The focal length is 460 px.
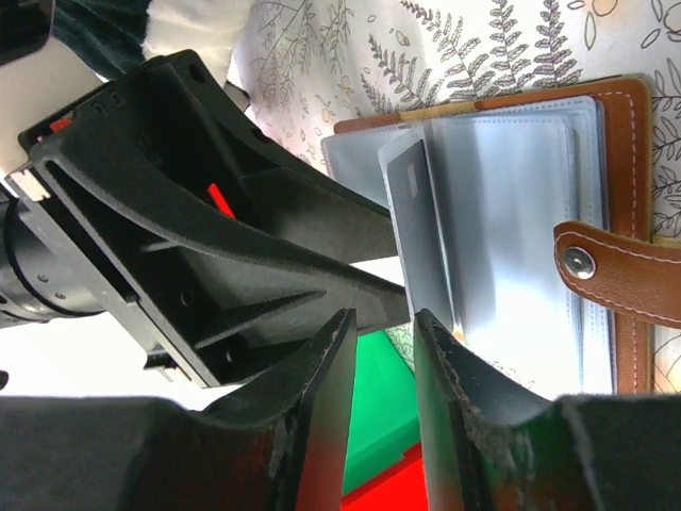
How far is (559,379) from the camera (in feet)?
0.53

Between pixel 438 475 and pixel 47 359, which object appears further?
pixel 47 359

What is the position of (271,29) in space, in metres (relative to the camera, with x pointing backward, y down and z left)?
(-0.294, -0.142, 0.042)

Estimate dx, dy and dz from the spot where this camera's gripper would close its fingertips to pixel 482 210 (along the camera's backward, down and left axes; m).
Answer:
(-0.013, -0.036, -0.037)

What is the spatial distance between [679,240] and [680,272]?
0.01 metres

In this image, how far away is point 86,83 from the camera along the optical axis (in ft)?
0.54

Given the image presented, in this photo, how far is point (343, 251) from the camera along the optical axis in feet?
0.67

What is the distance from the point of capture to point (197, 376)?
17.3 cm

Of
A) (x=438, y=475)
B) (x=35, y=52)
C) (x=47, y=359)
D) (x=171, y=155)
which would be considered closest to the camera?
(x=438, y=475)

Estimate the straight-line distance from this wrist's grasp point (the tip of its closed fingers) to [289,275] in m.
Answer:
0.03

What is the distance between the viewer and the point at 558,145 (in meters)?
0.13

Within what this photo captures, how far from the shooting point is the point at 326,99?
0.26 metres

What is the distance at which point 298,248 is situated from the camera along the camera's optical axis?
0.517 feet

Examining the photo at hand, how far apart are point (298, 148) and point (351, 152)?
108 millimetres

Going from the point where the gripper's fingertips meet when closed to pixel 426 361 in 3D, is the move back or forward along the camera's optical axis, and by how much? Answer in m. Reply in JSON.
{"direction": "back", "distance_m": 0.047}

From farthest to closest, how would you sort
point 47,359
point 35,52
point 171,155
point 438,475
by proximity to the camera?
point 47,359 → point 171,155 → point 35,52 → point 438,475

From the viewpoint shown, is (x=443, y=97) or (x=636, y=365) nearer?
(x=636, y=365)

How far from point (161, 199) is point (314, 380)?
8.3 cm

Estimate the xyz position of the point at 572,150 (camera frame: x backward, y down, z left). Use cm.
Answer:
(-12.4, -3.0, -6.6)

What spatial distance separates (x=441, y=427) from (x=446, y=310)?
0.12 meters

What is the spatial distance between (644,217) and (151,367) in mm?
170

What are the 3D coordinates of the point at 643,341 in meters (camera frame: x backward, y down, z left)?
(-0.126, 0.025, -0.089)

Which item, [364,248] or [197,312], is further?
[364,248]

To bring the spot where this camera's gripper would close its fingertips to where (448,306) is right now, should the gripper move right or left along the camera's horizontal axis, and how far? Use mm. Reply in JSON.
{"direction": "right", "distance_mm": 31}

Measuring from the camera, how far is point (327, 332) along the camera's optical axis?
0.12m

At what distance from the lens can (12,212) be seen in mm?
177

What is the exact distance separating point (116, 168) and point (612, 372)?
0.16 meters
